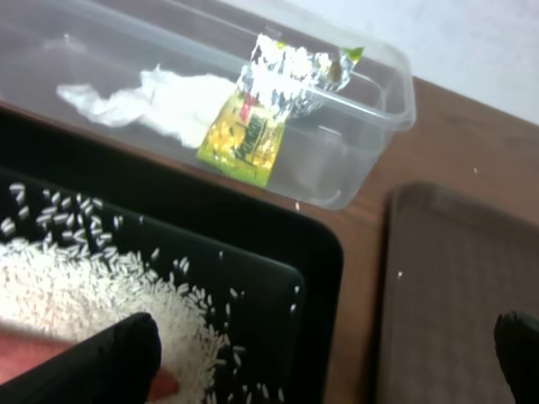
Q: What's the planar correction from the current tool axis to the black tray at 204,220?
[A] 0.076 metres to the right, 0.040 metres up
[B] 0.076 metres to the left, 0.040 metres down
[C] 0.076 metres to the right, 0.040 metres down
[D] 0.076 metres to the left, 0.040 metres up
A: B
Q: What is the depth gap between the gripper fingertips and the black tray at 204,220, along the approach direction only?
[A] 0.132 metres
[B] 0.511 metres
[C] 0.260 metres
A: A
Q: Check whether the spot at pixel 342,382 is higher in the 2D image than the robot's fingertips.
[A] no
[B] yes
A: A
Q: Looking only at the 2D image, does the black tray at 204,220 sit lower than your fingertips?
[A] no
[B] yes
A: A
